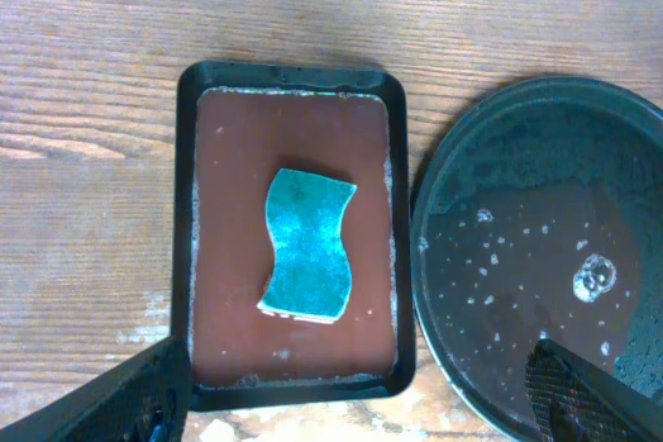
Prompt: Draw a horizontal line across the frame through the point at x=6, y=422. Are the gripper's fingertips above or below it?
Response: above

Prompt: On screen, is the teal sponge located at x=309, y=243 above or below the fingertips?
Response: above

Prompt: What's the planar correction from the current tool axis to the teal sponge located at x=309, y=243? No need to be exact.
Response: left 2 inches / down 4 inches

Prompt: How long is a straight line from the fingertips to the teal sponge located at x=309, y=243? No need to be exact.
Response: 10 inches

